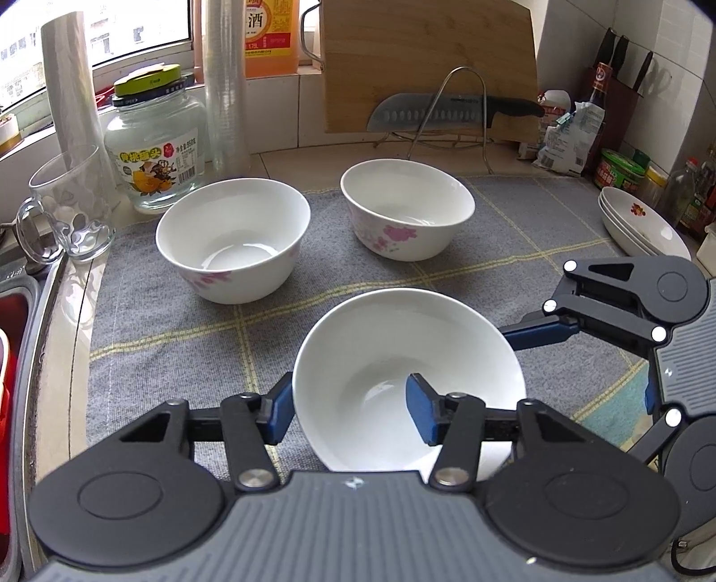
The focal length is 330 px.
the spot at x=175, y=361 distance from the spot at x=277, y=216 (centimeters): 13.5
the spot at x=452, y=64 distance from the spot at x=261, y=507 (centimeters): 47.4
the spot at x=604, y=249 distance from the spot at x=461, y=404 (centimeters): 39.6
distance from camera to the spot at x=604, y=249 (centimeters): 34.3
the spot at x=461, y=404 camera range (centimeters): 9.6
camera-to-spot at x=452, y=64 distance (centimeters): 34.2
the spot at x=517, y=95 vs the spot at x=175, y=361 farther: spot at x=517, y=95
